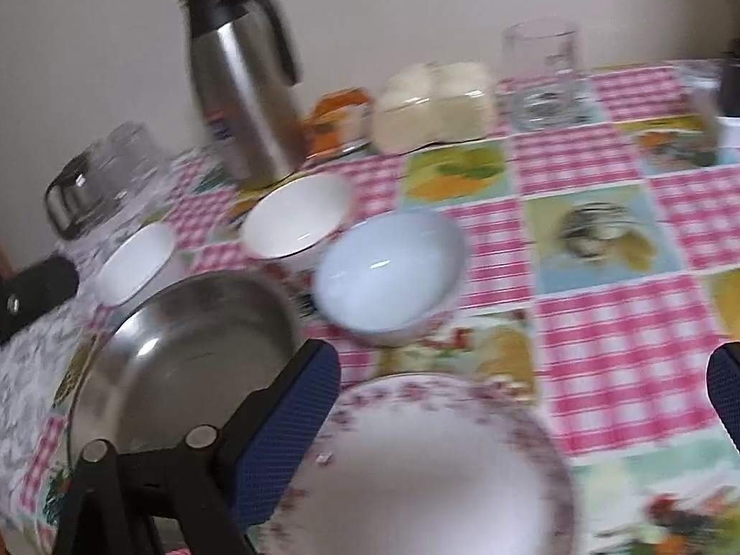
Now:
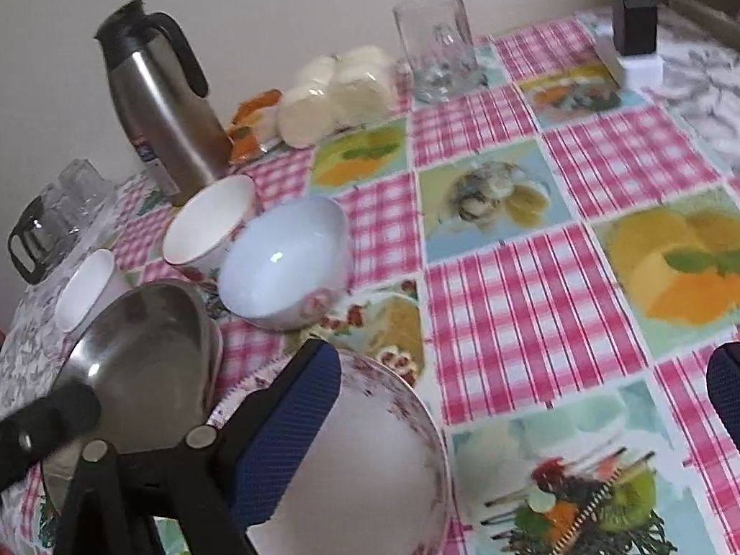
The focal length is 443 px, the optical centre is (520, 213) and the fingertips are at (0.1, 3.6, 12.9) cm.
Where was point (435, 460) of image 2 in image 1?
[560, 493]
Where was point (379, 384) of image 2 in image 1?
[498, 413]
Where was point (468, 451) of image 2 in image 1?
[583, 484]
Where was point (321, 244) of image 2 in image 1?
[433, 262]
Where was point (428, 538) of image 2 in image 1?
out of view
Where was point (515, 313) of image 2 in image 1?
[629, 354]
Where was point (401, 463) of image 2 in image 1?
[518, 493]
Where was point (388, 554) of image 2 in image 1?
out of view
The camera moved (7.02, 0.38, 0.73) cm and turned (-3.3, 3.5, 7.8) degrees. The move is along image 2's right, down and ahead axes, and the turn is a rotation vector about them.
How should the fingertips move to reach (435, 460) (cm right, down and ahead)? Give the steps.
In image 1: (560, 493)
Lens distortion: too large to triangulate
Estimated depth ~ 19.7 cm
Right of the camera ~ -4.3 cm
Down from the camera ~ 12.6 cm
From the fingertips = (right, down, depth) - fingertips = (-4.3, 12.6, 19.7) - (0.1, 3.6, 12.9) = (-4.4, 9.0, 6.8) cm
Between the fingers? no
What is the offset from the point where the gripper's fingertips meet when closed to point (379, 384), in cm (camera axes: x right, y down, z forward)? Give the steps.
In image 1: (498, 413)
Lens distortion: too large to triangulate
Estimated depth ~ 23.5 cm
Right of the camera ~ -8.2 cm
Down from the camera ~ 9.9 cm
From the fingertips = (right, down, depth) - fingertips = (-8.2, 9.9, 23.5) - (0.1, 3.6, 12.9) = (-8.3, 6.3, 10.6) cm
Between the fingers? no
